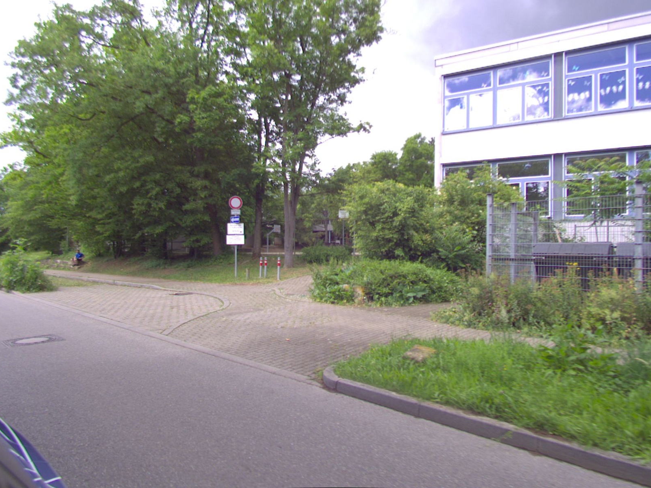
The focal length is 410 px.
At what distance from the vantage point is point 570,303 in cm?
644

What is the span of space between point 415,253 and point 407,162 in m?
27.7

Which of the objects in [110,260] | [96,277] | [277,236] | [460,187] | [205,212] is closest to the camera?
[460,187]

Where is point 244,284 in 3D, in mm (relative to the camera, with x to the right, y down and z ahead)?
(-3339, 1640, 17035)

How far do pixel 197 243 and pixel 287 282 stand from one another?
37.3 ft

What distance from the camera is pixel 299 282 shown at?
16.5 meters

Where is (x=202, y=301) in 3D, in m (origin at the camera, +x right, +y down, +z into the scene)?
(-3.91, 1.77, 13.08)

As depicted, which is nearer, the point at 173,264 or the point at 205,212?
the point at 205,212

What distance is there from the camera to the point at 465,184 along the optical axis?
42.7 feet

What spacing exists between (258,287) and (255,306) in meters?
5.07

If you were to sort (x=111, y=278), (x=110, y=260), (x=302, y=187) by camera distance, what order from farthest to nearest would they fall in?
(x=110, y=260)
(x=111, y=278)
(x=302, y=187)

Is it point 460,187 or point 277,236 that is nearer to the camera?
point 460,187

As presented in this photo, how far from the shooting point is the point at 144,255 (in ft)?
102

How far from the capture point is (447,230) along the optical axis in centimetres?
1123

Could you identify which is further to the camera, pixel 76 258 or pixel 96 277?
pixel 76 258

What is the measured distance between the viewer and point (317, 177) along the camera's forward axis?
20.6m

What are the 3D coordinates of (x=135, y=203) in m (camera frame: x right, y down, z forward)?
(-11.62, -2.41, 25.31)

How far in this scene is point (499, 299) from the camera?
709cm

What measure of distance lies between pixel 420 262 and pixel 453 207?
255 centimetres

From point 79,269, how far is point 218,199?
1620cm

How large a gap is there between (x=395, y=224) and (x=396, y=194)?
4.69 ft

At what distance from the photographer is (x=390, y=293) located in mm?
9799

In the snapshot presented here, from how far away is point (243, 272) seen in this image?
21756 mm
